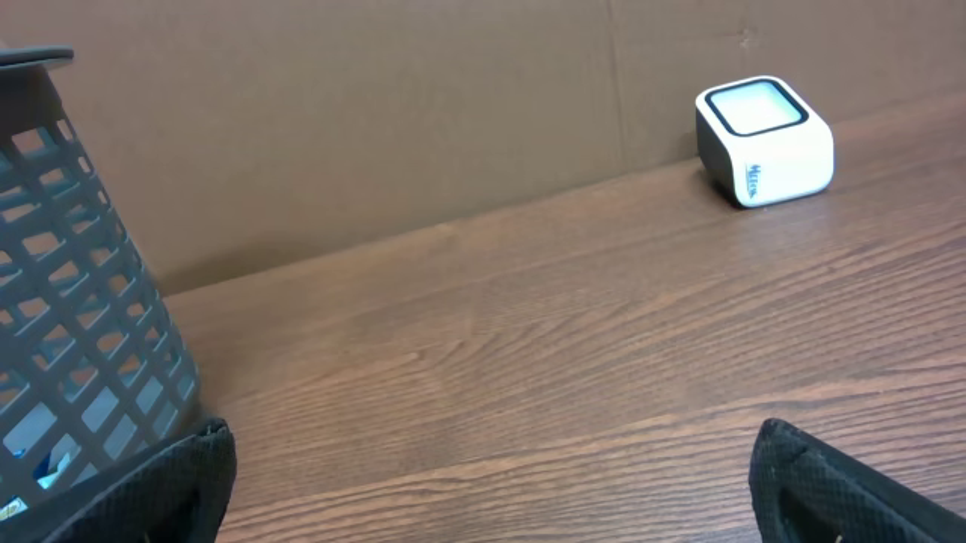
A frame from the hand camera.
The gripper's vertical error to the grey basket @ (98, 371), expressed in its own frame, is 11.4 cm down.
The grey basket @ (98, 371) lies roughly 31.4 cm from the fingertips.
